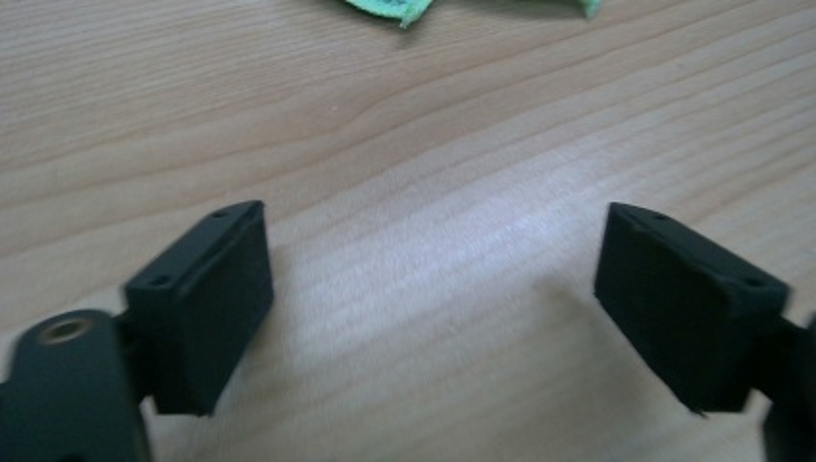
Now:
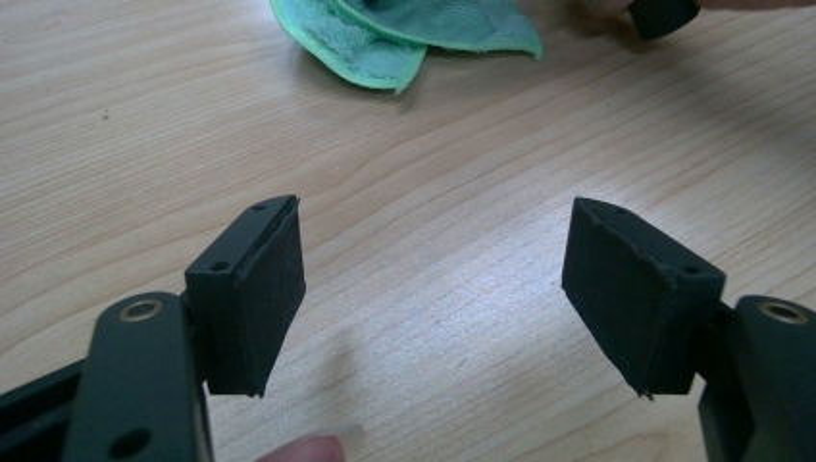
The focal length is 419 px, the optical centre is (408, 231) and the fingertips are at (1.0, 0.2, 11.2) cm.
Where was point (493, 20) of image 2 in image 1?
out of view
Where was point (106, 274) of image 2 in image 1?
[3, 220]
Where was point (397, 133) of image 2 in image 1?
[416, 70]
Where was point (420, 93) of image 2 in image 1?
[447, 21]
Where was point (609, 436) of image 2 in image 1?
out of view
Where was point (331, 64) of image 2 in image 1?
out of view
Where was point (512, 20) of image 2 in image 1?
out of view
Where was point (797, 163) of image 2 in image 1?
out of view
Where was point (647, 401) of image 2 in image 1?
[698, 417]
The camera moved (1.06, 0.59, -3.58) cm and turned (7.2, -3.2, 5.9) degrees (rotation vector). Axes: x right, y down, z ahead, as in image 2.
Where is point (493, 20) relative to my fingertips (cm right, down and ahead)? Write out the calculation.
In image 1: out of view, so can't triangulate
Estimated depth ≈ 20.3 cm
Right of the camera = (x - centre x) × depth / focal length = (493 - 408) × 20.3 / 419 = 4.1 cm
Down from the camera = (y - centre y) × depth / focal length = (20 - 231) × 20.3 / 419 = -10.2 cm
Offset = (right, down, depth) - fingertips = (4.1, -10.2, 20.3) - (1.0, 0.2, 11.2) = (3.1, -10.4, 9.1) cm
Between the fingers? no
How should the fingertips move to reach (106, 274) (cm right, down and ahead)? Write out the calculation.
In image 1: (3, 220)
Lens distortion: small
Corrected for the turn = (3, 220) rotated by (-7.2, 3.2, -5.9) degrees = (46, 311)
Shift in x = 46 - 106 = -60 px
Pixels from centre = 46 - 408 = -362 px
Depth = (focal length × move right - pixels from centre × move ahead) / shift = (419 × 1.06 - (-362) × (-3.58)) / (-60) = (444.14 - 1295.96) / (-60) = -851.82 / (-60) = 14.2 cm
Right of the camera = (x - centre x) × depth / focal length = (106 - 408) × 14.2 / 419 = -10.2 cm
Down from the camera = (y - centre y) × depth / focal length = (274 - 231) × 14.2 / 419 = 1.5 cm
Offset = (right, down, depth) - fingertips = (-10.2, 1.5, 14.2) - (1.0, 0.2, 11.2) = (-11.2, 1.3, 3.0) cm
Between the fingers? no
